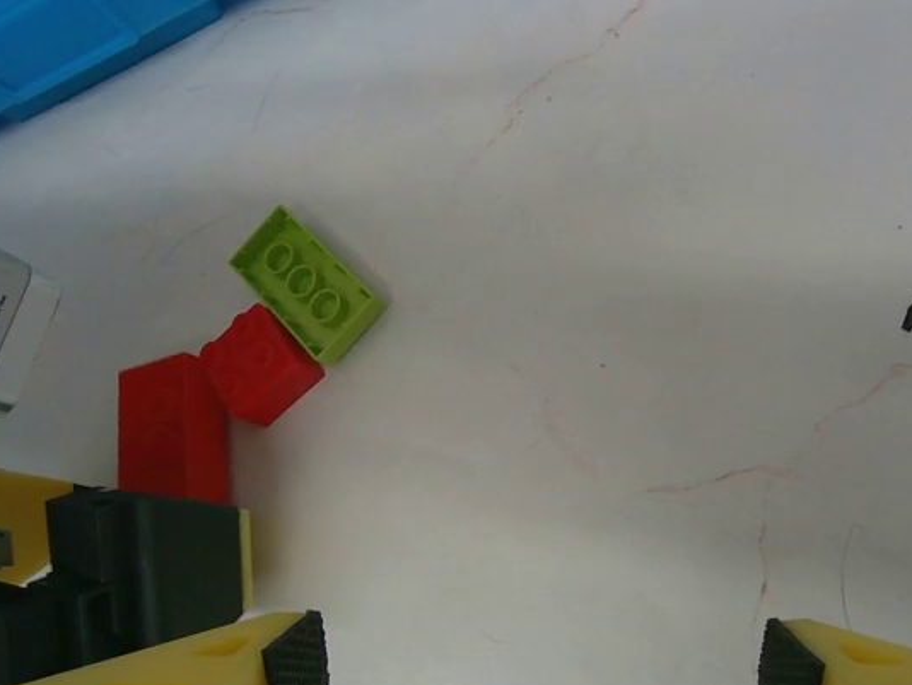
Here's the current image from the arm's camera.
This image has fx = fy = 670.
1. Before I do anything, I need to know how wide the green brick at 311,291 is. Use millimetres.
32
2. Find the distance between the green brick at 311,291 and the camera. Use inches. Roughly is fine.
10
